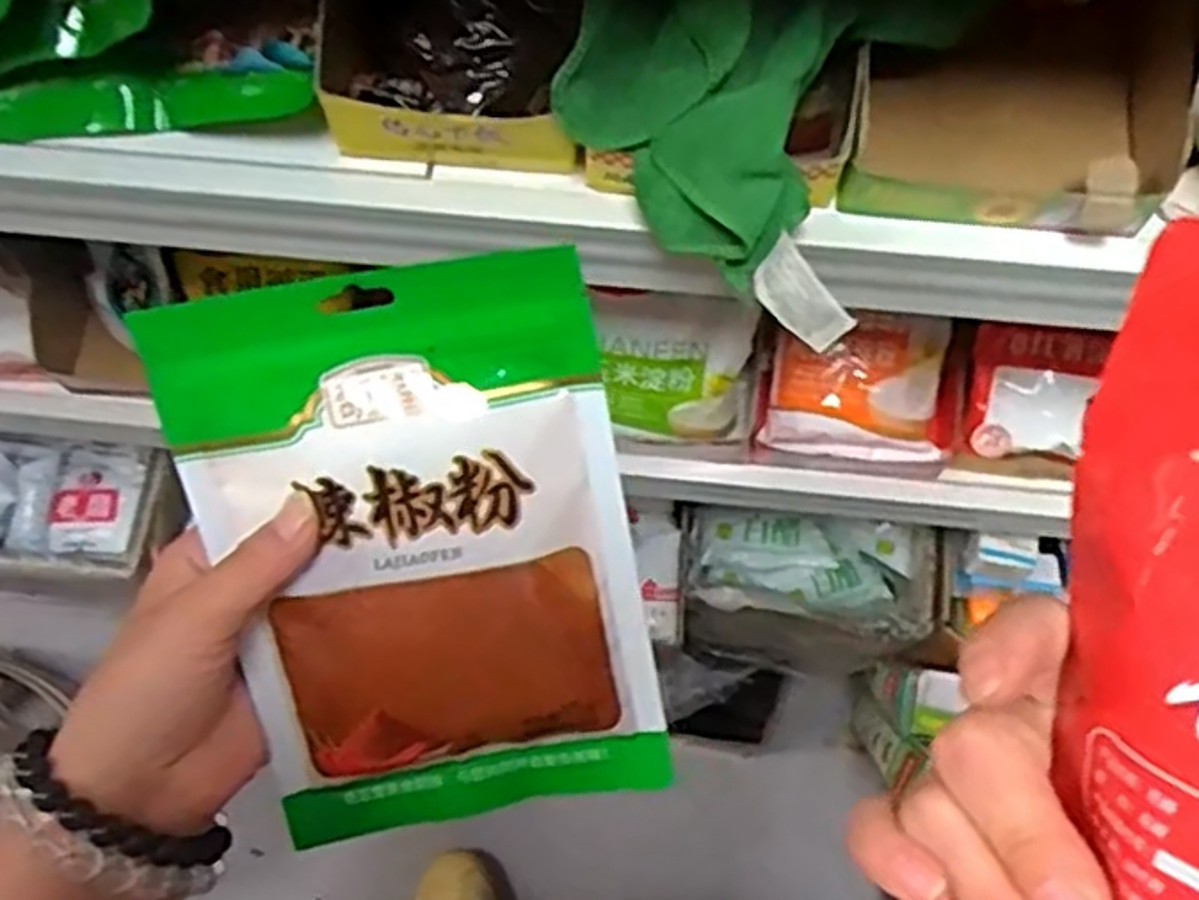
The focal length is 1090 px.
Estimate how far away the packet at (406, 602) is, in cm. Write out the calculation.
Edge pixels: (353, 272), (451, 819)
Real size ≈ 18.2 cm
Size in the image = √((451 - 353)² + (819 - 272)²) = 556 px
Depth = focal length × real size / size in the image = 1090 × 18.2 / 556 = 35.7 cm
